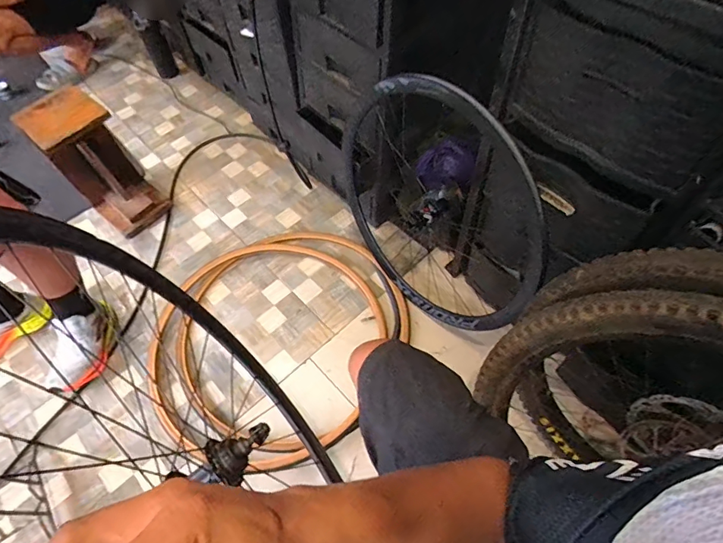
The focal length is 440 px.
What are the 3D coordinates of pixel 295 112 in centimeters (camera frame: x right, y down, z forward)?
(-20.7, -49.5, 137.7)

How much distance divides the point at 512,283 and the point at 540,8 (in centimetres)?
59.5

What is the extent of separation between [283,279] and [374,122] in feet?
1.794

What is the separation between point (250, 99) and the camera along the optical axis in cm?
160.2

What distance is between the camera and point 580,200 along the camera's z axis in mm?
749

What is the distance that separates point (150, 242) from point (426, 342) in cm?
95.0

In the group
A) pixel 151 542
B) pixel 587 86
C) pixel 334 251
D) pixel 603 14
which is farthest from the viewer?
pixel 334 251

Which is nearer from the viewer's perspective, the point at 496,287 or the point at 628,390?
the point at 628,390

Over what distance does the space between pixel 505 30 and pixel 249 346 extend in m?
0.977

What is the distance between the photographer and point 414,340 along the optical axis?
1.223 meters

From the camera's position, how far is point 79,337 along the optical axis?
118.2 cm

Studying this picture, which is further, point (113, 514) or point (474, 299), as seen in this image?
point (474, 299)

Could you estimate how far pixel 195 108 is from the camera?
1.829m

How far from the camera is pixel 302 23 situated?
1133 mm

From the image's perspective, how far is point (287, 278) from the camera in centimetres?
135.2

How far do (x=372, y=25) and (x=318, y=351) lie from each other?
807mm

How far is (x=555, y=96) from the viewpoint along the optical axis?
2.419ft

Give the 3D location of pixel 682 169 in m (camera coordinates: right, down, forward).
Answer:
(0.461, -0.146, 0.633)

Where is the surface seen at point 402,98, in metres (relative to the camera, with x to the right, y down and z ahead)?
(0.086, -0.365, 0.932)

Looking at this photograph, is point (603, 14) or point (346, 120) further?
point (346, 120)

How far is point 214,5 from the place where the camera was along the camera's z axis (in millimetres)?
1394

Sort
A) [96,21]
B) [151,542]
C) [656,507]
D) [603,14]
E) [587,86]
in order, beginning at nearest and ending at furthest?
[151,542] → [656,507] → [603,14] → [587,86] → [96,21]

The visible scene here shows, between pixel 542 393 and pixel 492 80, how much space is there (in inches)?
25.69
